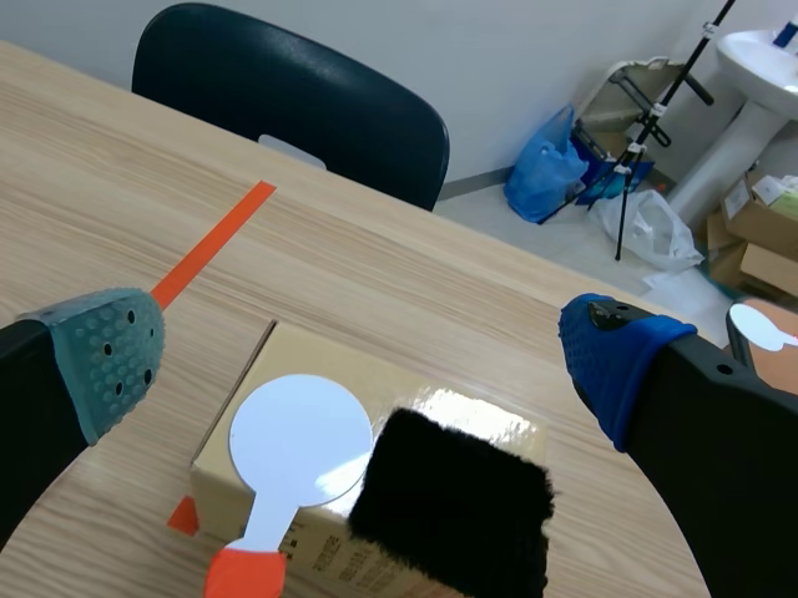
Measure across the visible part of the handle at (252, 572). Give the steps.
Actual span ≈ 3.1 cm
Endpoints: (208, 572), (284, 572)
Span in pixels = 284 − 208 = 76 px
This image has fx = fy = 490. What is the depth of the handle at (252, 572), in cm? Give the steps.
Distance = focal length × actual span ÷ span in pixels = 490 × 3.1 ÷ 76 = 20.0 cm
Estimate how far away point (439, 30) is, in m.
1.282
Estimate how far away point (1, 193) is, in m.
0.442
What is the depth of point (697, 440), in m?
0.075
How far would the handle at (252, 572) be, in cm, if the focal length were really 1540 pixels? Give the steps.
Distance = focal length × actual span ÷ span in pixels = 1540 × 3.1 ÷ 76 = 62.8 cm
